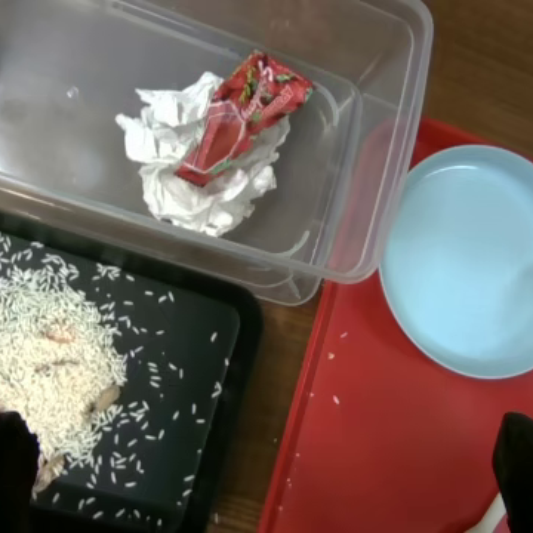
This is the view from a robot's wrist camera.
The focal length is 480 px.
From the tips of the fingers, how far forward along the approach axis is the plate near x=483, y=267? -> ~28.4 cm
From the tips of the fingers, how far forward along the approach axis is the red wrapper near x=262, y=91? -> ~30.3 cm
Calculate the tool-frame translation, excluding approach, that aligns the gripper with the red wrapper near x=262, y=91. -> Left: 0.2 cm; up: 3.4 cm
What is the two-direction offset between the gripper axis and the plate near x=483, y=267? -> Right: 18.0 cm; down: 10.1 cm
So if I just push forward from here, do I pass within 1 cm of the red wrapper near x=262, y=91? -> No
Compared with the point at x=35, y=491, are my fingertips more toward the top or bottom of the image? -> Top
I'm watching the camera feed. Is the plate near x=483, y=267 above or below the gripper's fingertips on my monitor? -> Above
